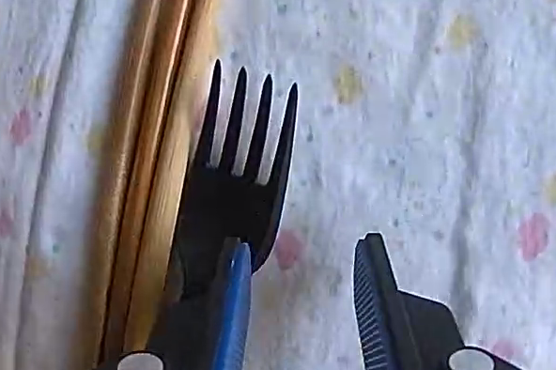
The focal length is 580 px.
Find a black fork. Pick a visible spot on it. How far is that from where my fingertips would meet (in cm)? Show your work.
Where the fingertips would meet: pixel (297, 279), depth ≈ 12.9 cm
Black fork: pixel (222, 204), depth ≈ 16.2 cm
Ahead = object depth - fingertip depth = 16.2 - 12.9 = 3.3 cm
Right of the fingertips ≈ -2.1 cm
Down from the fingertips ≈ -1.2 cm
Total distance = √(ahead² + right² + down²) = √(3.3² + (-2.1)² + (-1.2)²) = 4.1 cm
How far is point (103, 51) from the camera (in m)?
0.18
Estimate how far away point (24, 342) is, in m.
0.18
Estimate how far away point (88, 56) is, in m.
0.18
